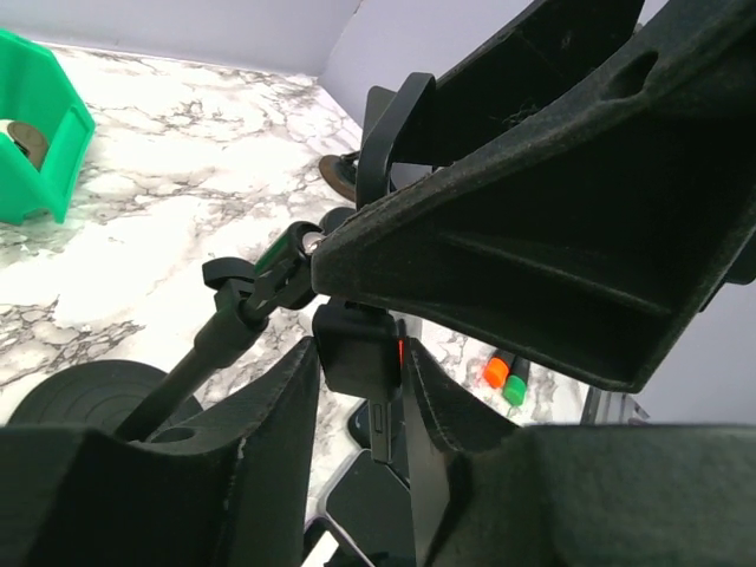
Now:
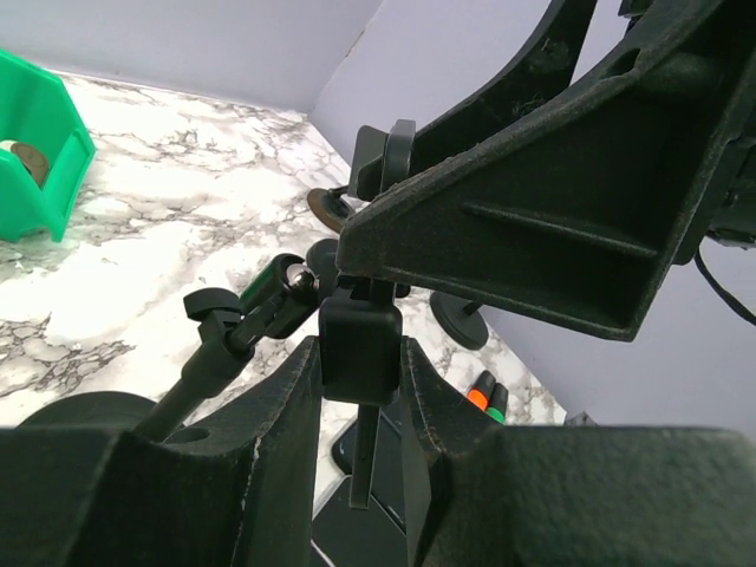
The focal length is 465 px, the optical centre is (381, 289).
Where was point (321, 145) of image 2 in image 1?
[333, 109]
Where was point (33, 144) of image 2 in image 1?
[31, 123]
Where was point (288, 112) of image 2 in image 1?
[297, 76]
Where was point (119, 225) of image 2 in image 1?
[125, 202]
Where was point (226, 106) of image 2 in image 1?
[231, 73]
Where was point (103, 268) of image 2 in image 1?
[109, 248]
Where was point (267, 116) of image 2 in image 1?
[275, 81]
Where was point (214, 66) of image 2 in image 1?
[216, 30]
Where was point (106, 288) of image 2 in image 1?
[114, 268]
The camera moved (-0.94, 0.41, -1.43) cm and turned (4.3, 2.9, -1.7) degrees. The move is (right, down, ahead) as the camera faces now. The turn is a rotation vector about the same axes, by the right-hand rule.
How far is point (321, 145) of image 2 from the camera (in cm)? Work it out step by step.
In image 1: (333, 109)
Lens distortion: small
With the camera's turn undone = (333, 109) rotated by (-4.3, -2.9, 1.7) degrees = (315, 145)
Shift in x = 315 - 321 = -6 px, too small to triangulate
Depth by eye ≈ 82.6 cm
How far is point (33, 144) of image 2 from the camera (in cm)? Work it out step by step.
In image 1: (31, 123)
Lens distortion: small
With the camera's turn undone = (31, 123) rotated by (-4.3, -2.9, 1.7) degrees = (7, 145)
Shift in x = 7 - 33 = -26 px
Pixels from centre = 7 - 381 = -374 px
Depth = (focal length × move right - pixels from centre × move ahead) / shift = (465 × (-0.94) - (-374) × (-1.43)) / (-26) = (-437.1 - 534.82) / (-26) = -971.92 / (-26) = 37.4 cm
